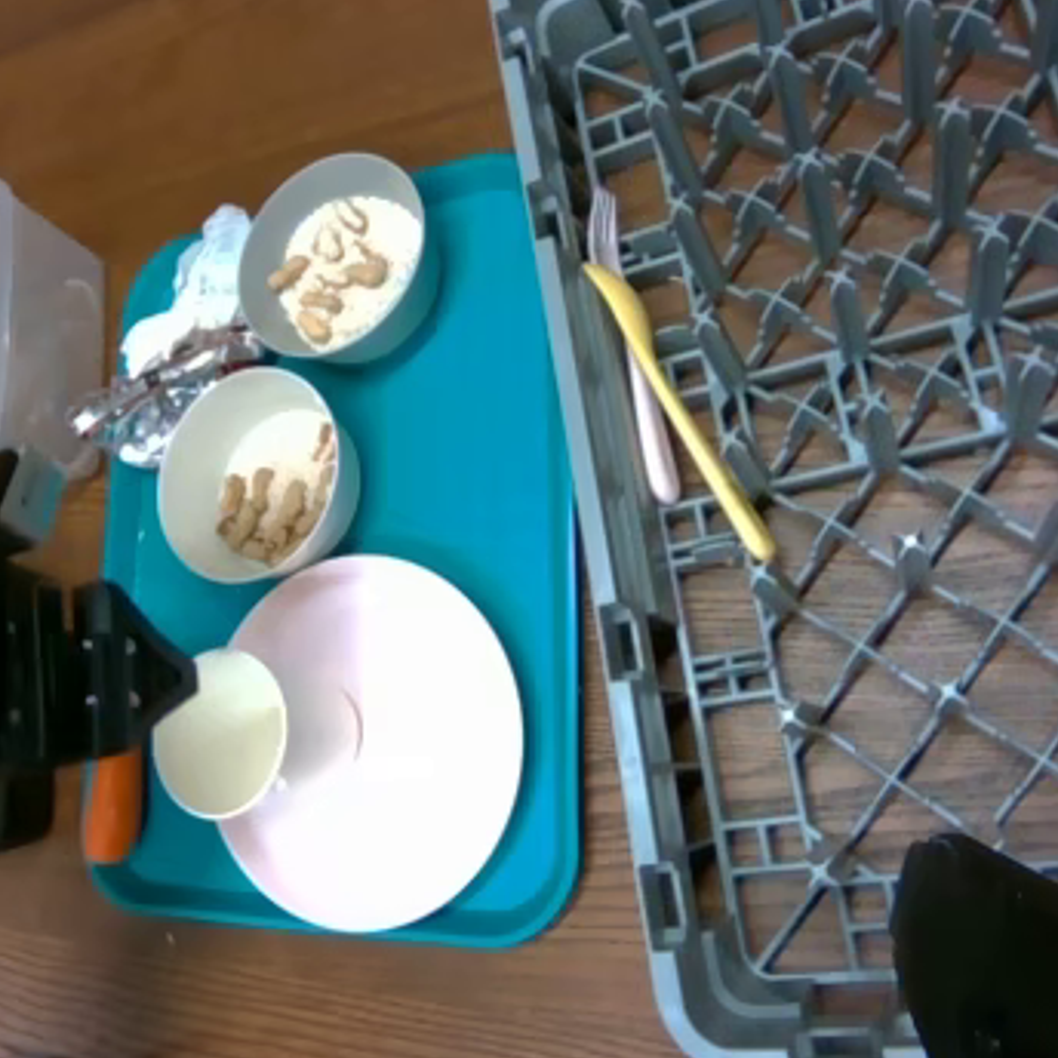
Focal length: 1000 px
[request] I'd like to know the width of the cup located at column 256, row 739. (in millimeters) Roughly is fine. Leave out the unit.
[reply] 74
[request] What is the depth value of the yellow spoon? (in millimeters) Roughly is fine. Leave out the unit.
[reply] 446
